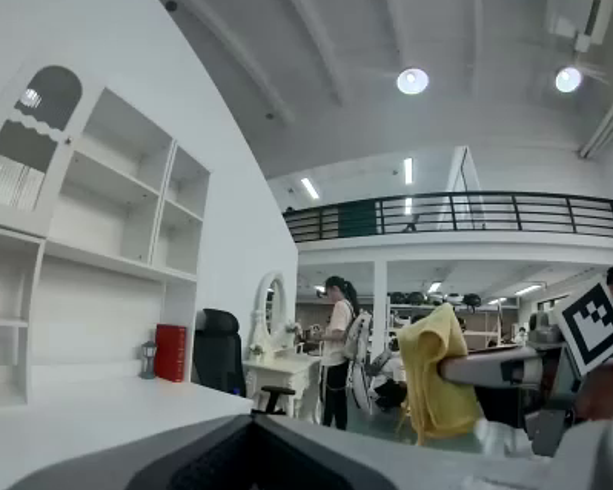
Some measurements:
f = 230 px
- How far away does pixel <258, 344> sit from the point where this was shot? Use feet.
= 5.7
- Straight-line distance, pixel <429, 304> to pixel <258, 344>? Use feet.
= 11.0
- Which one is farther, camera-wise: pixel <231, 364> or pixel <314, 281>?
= pixel <314, 281>
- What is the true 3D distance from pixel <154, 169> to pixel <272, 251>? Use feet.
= 5.1
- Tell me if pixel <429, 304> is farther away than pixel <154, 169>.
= yes
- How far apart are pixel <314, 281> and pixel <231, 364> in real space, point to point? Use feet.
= 12.5
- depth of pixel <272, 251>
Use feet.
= 7.8
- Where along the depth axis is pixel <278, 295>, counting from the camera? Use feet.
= 7.9
